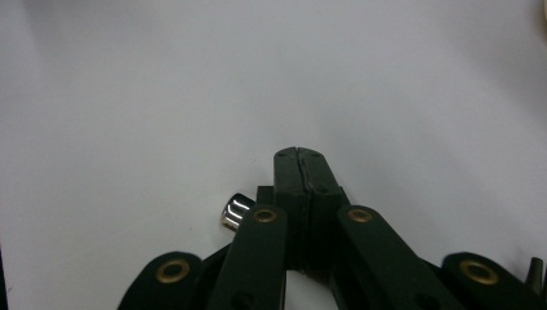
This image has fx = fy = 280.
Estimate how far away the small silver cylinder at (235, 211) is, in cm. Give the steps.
Real span ≈ 1.6 cm
Edges: (225, 225), (246, 196)
Apparent span = √((246 − 225)² + (225 − 196)²) = 36 px
Distance = focal length × real span ÷ apparent span = 280 × 1.6 ÷ 36 = 12.4 cm
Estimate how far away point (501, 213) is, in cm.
11.8
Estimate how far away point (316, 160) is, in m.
0.093
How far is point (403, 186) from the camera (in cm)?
12.5
